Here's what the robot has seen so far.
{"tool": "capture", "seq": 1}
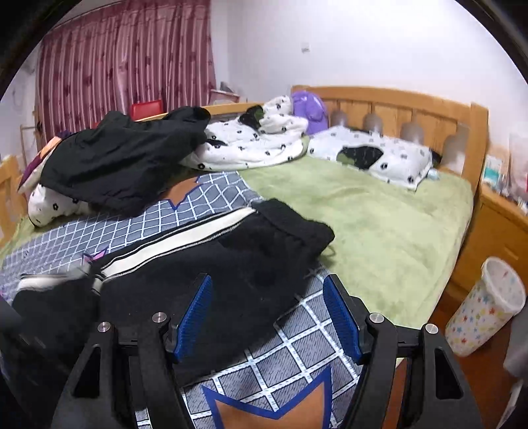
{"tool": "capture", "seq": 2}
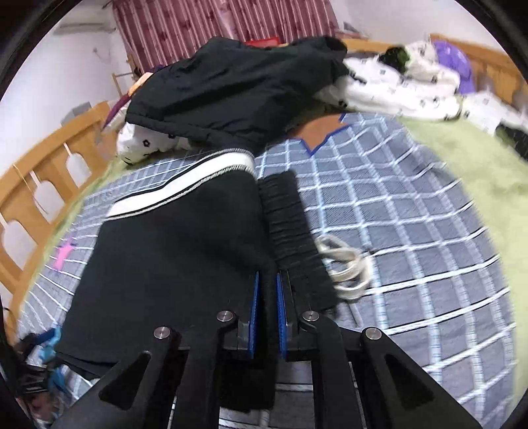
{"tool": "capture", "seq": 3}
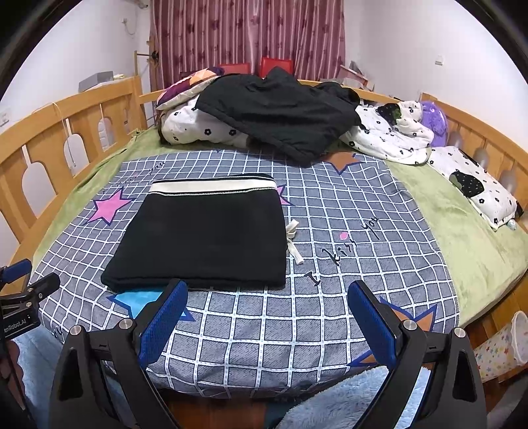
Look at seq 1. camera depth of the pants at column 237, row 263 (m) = 0.272
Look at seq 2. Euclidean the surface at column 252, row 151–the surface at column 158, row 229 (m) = 0.243
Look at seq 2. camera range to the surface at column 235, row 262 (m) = 0.137
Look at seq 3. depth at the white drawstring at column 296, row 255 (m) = 0.359
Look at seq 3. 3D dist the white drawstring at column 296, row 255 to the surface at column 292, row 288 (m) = 0.067
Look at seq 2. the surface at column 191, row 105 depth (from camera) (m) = 0.373
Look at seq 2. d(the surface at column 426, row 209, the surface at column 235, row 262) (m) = 0.223
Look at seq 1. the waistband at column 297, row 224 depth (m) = 0.288
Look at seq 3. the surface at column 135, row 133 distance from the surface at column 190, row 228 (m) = 1.080
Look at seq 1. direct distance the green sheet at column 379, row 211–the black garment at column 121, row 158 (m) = 0.686
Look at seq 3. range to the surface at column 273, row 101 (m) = 0.599
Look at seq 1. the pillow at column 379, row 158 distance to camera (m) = 0.674
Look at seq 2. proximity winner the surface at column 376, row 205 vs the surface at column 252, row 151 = surface at column 376, row 205
